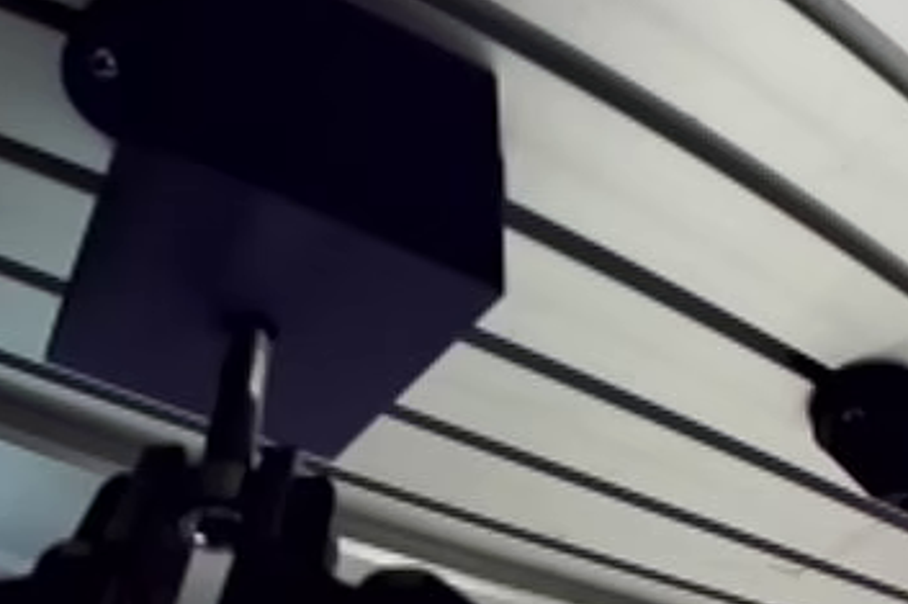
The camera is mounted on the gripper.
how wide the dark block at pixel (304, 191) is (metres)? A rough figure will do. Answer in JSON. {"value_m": 0.08}
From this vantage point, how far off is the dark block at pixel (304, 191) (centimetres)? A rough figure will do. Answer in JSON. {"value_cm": 18}
